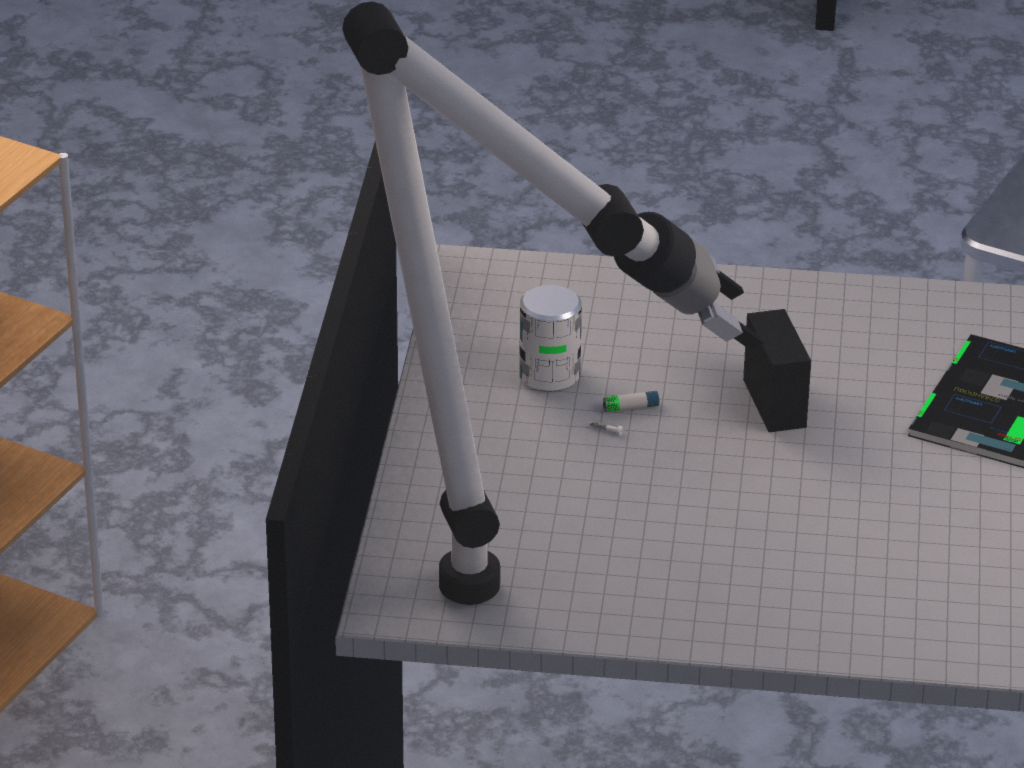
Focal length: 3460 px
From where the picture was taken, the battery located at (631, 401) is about 13 feet away.
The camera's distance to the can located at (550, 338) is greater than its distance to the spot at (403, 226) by 2 feet.
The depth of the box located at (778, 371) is 13 feet.
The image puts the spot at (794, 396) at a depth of 13 feet.
